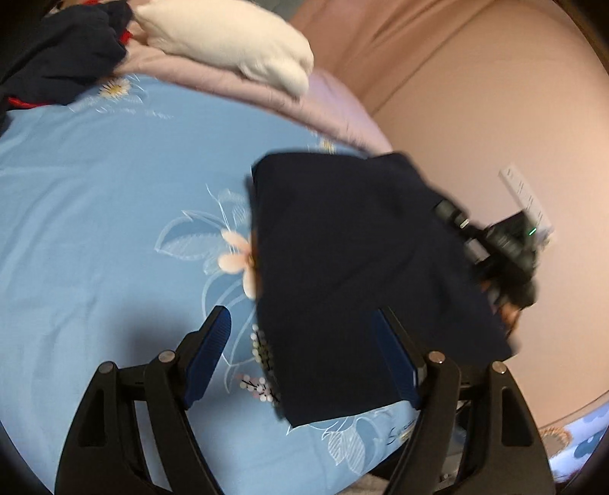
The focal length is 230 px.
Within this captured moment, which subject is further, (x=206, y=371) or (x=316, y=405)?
(x=316, y=405)

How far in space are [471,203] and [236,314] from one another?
1.087m

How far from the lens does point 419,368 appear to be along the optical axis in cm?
6.5

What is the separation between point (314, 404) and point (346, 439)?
0.336ft

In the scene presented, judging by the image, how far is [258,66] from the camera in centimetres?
42.4

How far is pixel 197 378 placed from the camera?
0.069 metres

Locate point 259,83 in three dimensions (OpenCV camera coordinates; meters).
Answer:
(-0.111, -0.424, 0.476)

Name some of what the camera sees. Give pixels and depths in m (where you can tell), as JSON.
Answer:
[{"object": "pink quilt", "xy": [236, 88], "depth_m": 0.454}, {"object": "bed", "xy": [95, 229]}]

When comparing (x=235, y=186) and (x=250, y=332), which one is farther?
(x=235, y=186)

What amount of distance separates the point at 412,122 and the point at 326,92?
67.5cm

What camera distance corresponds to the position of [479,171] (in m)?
0.818

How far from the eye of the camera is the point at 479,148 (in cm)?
80.3

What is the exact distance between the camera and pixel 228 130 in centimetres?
41.4

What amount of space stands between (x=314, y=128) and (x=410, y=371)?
2.219 feet

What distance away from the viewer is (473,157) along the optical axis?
32.85 inches

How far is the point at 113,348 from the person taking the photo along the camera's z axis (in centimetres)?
14.4

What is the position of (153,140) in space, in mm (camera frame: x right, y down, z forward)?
(-247, -181, 295)

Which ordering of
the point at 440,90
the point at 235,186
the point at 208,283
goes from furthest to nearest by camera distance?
the point at 440,90 > the point at 235,186 > the point at 208,283
